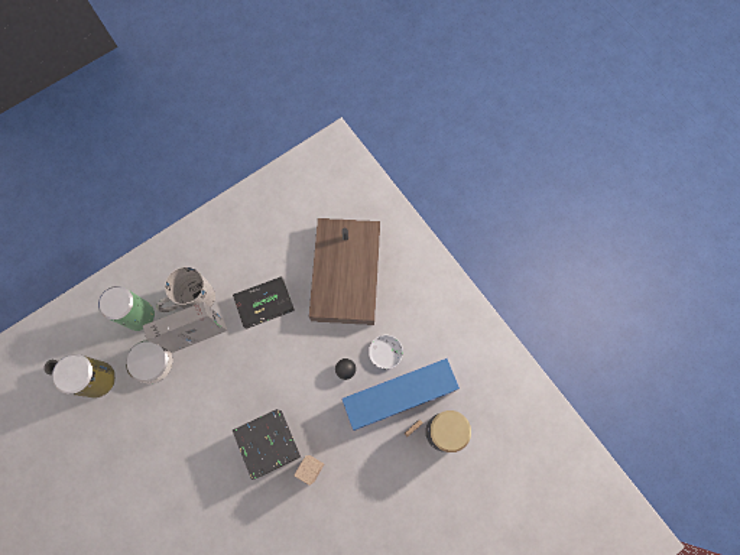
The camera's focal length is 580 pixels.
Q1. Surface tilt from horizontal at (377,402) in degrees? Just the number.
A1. 0

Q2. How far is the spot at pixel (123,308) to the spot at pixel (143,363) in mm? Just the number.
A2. 128

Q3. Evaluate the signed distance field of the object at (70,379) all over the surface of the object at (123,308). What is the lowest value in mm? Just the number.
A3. 80

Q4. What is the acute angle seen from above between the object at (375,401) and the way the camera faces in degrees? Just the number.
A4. 70

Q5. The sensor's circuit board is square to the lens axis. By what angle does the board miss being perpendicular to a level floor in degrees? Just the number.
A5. 74

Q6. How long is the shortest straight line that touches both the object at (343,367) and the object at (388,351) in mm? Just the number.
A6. 33

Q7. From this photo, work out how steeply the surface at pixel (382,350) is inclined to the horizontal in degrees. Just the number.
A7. 1

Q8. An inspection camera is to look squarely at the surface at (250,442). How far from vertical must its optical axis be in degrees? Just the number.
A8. 0

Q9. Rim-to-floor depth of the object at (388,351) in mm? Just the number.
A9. 14

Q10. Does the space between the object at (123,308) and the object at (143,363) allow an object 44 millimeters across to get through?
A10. no

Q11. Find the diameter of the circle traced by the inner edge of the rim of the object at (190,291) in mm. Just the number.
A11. 73

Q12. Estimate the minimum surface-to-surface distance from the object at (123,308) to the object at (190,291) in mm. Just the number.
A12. 24

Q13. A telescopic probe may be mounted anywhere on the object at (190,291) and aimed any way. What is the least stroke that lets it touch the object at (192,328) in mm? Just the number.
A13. 25

